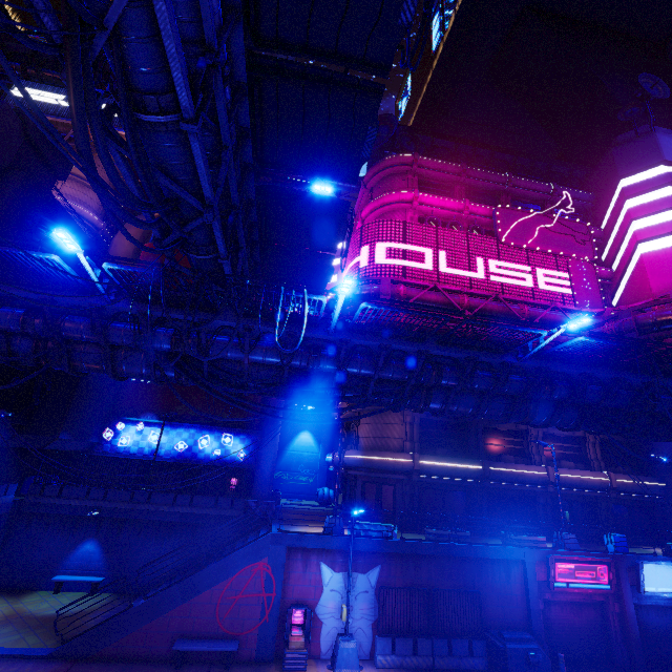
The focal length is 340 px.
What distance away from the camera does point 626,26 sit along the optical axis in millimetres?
46656

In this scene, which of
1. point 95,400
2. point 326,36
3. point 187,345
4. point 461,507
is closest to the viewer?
point 187,345

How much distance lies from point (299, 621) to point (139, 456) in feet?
62.4

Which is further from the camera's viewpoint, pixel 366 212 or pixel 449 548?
pixel 366 212

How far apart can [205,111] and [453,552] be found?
20.0 metres

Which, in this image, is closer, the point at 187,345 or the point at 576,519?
the point at 187,345

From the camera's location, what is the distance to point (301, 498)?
111 ft

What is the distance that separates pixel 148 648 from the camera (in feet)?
44.1

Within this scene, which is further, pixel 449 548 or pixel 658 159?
pixel 658 159

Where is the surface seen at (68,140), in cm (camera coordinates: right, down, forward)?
(-3186, -2335, 4006)

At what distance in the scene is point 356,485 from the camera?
988 inches

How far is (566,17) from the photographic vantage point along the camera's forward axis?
4616cm

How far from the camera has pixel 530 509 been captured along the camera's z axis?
24219mm

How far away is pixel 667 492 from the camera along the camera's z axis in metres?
25.2

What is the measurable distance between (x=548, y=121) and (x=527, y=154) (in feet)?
39.8

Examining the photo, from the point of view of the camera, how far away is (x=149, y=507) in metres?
20.4

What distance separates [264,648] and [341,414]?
751 inches

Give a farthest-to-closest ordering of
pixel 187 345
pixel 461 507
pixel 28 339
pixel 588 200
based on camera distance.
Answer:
pixel 588 200, pixel 461 507, pixel 28 339, pixel 187 345

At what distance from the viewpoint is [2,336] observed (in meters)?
11.9

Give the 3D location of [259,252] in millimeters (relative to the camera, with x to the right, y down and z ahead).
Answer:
(-4287, -4701, 18922)

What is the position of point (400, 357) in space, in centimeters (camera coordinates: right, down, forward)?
(268, 89, 1395)

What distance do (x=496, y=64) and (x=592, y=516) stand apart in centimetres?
6164

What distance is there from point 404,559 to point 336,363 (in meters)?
11.0
